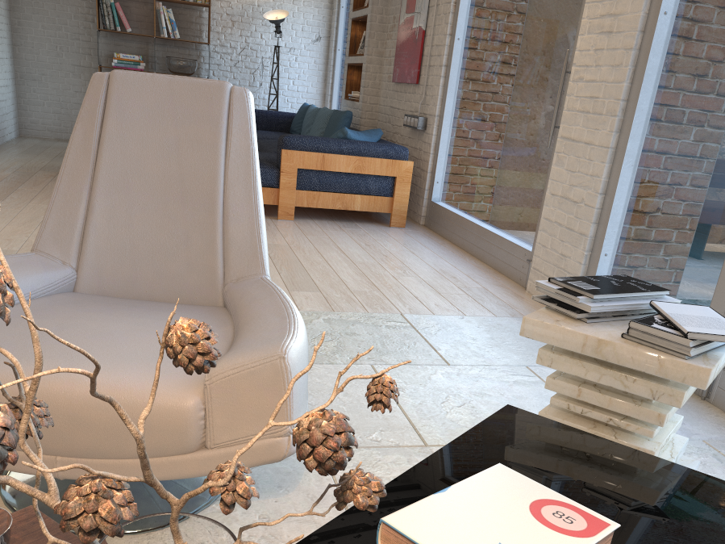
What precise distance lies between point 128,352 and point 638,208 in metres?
2.75

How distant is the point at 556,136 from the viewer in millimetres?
4204

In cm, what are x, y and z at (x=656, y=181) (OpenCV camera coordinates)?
(138, -42, 341)

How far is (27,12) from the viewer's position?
9153mm

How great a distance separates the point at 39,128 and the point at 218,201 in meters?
8.49

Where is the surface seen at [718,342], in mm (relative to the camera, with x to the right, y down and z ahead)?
(925, 183, 1821)

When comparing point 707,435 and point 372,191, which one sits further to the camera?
point 372,191

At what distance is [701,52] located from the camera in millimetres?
3219

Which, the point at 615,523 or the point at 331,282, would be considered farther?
the point at 331,282

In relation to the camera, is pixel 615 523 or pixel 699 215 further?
pixel 699 215

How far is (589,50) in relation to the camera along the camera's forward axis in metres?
3.89

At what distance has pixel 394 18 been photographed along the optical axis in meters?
7.26

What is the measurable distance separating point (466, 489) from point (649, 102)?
2.87 m

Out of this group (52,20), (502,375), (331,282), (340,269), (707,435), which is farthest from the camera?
(52,20)

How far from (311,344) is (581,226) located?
5.52 ft

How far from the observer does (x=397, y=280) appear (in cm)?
426

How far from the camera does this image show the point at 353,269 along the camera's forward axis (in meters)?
4.39

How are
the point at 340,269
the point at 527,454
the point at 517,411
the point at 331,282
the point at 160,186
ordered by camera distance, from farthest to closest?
1. the point at 340,269
2. the point at 331,282
3. the point at 160,186
4. the point at 517,411
5. the point at 527,454

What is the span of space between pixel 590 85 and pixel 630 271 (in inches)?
39.9

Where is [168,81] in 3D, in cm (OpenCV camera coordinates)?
(-54, -52, 209)

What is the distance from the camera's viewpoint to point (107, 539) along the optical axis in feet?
1.81

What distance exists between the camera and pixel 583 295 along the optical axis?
1961 millimetres

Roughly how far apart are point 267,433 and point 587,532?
2.15ft
